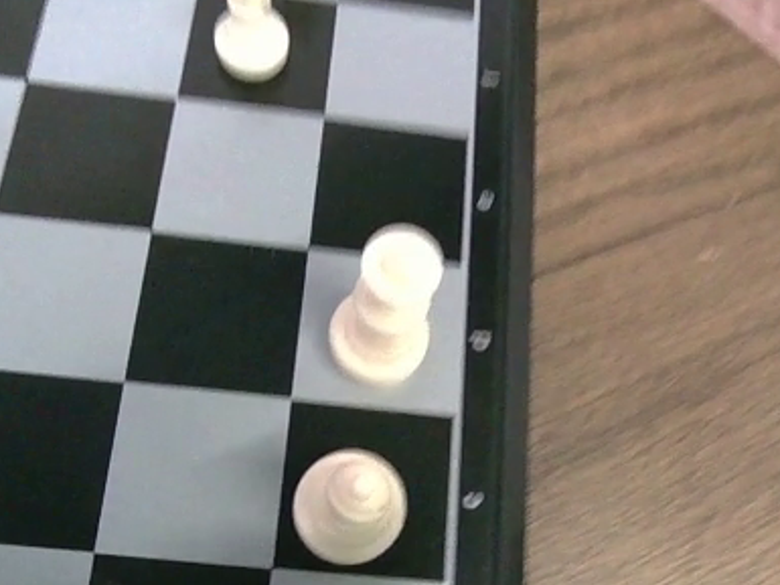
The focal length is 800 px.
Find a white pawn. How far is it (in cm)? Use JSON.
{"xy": [252, 39], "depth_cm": 16.6}
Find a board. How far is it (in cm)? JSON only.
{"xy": [45, 258], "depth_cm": 15.5}
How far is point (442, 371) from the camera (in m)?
0.16
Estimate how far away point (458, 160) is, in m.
0.17
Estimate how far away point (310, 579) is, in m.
0.14
